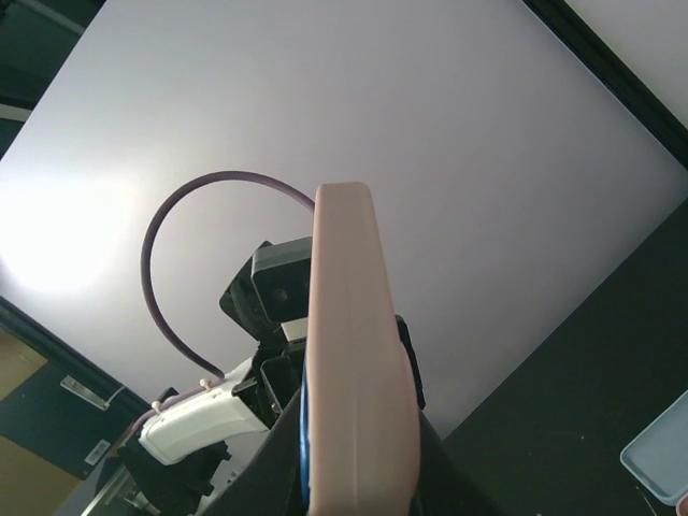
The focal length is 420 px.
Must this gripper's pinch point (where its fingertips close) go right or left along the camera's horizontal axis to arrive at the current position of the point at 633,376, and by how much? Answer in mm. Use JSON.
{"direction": "right", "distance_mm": 378}

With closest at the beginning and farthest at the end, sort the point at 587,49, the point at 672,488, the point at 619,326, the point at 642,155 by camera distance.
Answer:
the point at 672,488
the point at 619,326
the point at 587,49
the point at 642,155

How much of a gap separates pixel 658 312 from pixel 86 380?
960mm

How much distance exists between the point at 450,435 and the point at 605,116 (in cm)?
62.4

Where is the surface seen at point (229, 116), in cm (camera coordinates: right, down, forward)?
(-18.5, -23.9, 70.4)

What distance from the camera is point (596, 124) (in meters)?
0.719

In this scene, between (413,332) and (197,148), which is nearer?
(197,148)

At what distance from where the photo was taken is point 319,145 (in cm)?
71.8

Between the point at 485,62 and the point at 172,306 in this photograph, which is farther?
the point at 172,306

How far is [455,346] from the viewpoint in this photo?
0.803 m

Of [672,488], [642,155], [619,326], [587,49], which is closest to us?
[672,488]

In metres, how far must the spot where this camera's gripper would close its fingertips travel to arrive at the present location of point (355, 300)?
0.029

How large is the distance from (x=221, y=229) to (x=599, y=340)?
24.94 inches

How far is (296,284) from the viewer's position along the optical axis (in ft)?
0.803

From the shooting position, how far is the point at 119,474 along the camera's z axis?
0.904 metres

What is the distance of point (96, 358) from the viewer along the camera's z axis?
31.61 inches

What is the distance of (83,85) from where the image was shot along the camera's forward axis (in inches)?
27.22

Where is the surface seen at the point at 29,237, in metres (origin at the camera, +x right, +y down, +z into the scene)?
(-0.556, -0.040, 0.746)

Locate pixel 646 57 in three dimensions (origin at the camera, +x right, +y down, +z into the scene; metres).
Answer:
(0.469, -0.308, 0.636)

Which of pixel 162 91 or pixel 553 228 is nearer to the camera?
pixel 162 91

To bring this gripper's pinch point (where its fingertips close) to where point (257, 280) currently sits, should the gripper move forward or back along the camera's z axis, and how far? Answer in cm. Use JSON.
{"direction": "forward", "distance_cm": 14.9}

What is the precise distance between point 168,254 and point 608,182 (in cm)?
79.5

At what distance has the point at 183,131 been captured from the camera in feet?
2.321

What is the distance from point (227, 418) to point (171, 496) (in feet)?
0.468

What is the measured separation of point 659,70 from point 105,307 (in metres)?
1.010

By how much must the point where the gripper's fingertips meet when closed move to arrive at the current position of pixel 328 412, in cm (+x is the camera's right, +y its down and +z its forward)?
(-0.4, -1.0, -3.2)

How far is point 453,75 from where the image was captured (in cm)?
70.1
